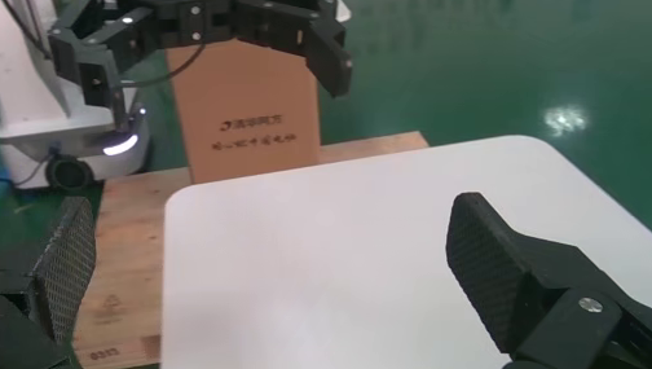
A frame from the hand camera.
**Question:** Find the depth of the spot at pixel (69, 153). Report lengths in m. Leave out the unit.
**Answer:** 1.895

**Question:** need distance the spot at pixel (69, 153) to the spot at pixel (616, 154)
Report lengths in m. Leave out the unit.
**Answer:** 1.809

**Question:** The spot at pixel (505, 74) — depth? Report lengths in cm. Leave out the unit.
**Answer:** 235.1

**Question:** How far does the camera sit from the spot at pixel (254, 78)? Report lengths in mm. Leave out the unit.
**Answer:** 1385

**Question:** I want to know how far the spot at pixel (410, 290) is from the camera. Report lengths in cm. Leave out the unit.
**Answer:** 62.3

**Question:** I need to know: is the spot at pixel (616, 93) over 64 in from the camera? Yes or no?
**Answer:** Yes

